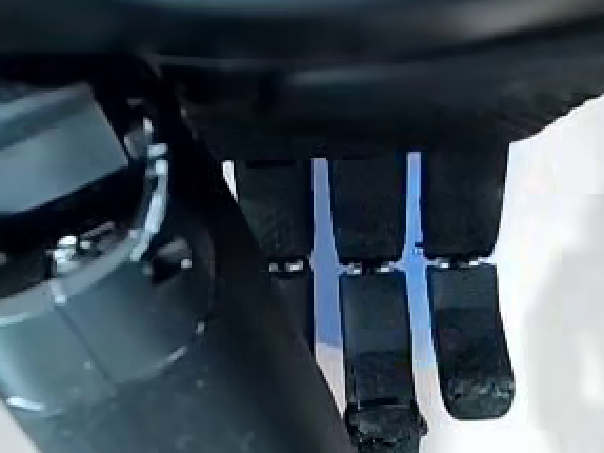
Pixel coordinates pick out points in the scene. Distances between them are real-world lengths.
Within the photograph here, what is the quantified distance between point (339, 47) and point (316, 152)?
0.03 meters

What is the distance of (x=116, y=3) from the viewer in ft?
0.17

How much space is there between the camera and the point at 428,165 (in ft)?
0.46

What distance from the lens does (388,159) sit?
13.4 centimetres

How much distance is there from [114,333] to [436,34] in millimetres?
37

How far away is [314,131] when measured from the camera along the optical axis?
3.05 inches

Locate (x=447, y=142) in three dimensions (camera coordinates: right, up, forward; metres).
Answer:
(0.019, 0.011, 0.085)

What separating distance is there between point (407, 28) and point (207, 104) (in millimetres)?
22

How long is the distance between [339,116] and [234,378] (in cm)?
3.1

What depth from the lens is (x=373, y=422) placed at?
0.468ft

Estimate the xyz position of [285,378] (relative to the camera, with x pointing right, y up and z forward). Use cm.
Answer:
(-0.2, -1.6, 6.5)

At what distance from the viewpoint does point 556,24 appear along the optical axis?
56 mm

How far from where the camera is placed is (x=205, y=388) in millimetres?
59

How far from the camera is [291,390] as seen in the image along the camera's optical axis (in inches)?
2.57

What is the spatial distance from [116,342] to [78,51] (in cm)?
2.5

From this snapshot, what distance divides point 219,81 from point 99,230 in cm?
1.8

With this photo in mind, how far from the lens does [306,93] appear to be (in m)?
0.07

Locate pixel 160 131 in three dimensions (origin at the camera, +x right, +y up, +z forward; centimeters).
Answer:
(-1.3, 0.8, 5.8)
